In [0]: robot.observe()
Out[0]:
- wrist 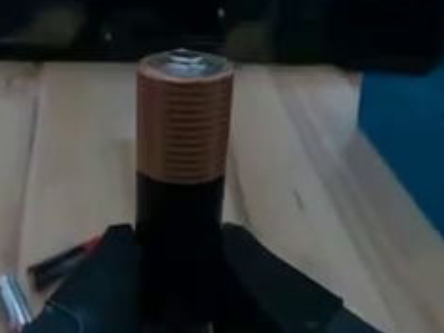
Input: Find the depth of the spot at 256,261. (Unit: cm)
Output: 9.1 cm
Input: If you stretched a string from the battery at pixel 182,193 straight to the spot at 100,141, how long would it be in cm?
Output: 37.8 cm
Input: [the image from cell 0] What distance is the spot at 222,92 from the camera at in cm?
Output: 8.7 cm
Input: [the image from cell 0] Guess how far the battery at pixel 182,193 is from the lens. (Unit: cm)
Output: 8.9 cm
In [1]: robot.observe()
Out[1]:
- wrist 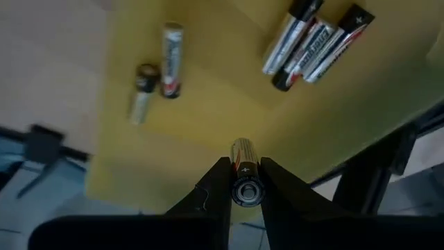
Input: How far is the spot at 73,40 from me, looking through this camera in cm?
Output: 14.1 cm
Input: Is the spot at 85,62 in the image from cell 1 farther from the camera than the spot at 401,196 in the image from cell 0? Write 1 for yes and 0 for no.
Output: 0
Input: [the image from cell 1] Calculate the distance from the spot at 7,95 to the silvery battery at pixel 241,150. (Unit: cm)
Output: 19.5 cm
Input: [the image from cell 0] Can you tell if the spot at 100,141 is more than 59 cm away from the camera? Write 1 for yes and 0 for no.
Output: 0
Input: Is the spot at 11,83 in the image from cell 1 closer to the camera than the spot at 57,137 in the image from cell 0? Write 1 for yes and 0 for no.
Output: 1
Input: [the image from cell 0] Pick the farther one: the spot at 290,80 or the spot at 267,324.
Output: the spot at 290,80
